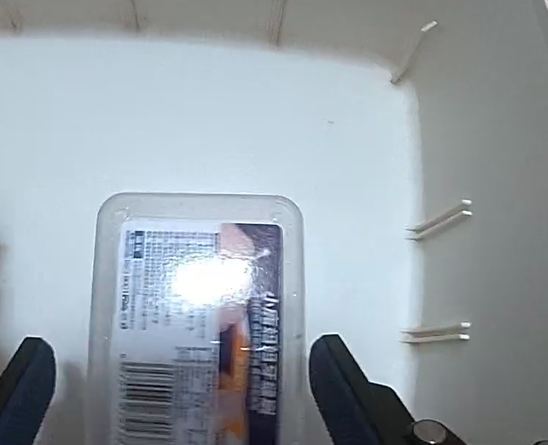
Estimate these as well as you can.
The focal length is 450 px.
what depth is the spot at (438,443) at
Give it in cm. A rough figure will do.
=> 7
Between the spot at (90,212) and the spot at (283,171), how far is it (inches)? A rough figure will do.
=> 3
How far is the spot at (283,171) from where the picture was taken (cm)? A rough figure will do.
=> 16
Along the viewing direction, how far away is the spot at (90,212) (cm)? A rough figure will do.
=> 15
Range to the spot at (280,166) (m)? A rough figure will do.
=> 0.16
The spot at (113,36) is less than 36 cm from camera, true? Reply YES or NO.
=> YES
